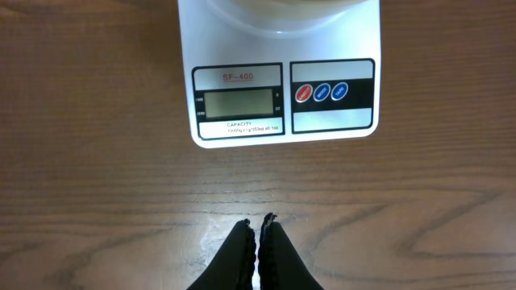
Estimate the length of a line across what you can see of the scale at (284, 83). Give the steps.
Physical size ≈ 15.1 cm
Edges: (184, 74), (379, 68)
Size in the image = √((379 - 184)² + (74 - 68)²) = 195 px
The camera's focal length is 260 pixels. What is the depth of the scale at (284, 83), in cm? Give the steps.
Depth = focal length × physical size / size in the image = 260 × 15.1 / 195 = 20.1 cm
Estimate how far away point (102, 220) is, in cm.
21.8
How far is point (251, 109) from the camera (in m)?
0.203
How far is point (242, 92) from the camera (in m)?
0.200
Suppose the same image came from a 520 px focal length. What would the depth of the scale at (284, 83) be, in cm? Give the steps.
Depth = focal length × physical size / size in the image = 520 × 15.1 / 195 = 40.3 cm
